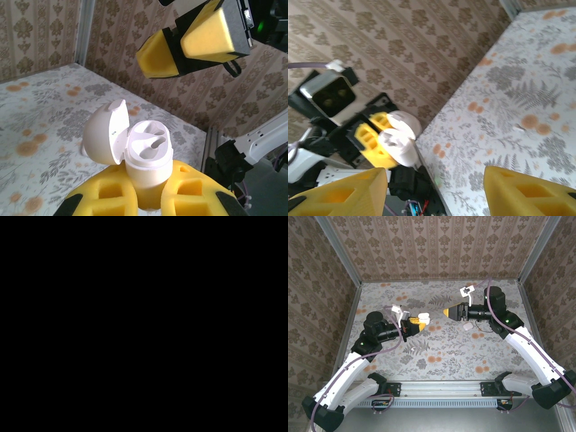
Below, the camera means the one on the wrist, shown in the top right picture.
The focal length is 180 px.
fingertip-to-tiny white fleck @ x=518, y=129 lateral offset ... 22.6 cm to the right.
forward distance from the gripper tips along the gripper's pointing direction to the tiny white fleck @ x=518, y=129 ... 32.0 cm.
